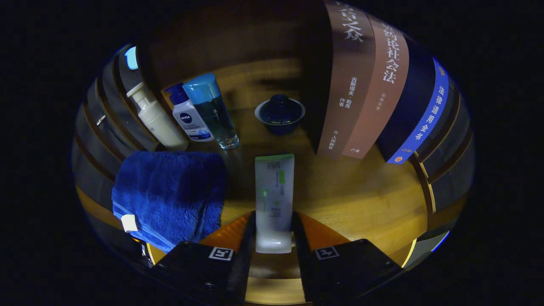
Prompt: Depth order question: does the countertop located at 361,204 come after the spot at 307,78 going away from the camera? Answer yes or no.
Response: No.

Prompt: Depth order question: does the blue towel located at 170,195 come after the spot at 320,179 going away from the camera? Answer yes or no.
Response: No.

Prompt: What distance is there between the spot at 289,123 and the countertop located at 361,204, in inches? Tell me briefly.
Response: The spot at 289,123 and the countertop located at 361,204 sit about 6.1 inches from each other.

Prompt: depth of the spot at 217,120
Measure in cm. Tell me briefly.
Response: From where the picture was taken, the spot at 217,120 is about 16.6 centimetres away.

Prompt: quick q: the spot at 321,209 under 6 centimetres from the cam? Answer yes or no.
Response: No.

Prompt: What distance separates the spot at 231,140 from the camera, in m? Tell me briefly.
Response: The camera is separated from the spot at 231,140 by 0.205 metres.

